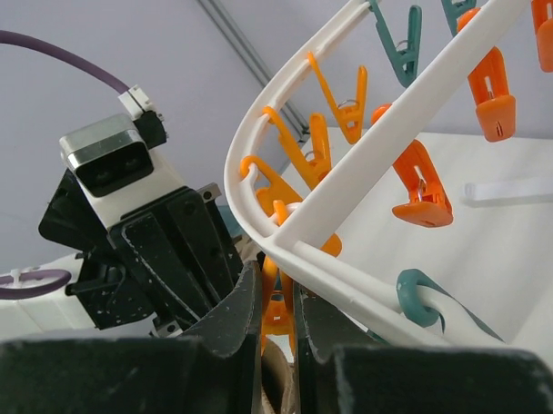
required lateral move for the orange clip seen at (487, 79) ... right
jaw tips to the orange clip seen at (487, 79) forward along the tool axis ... 3 in
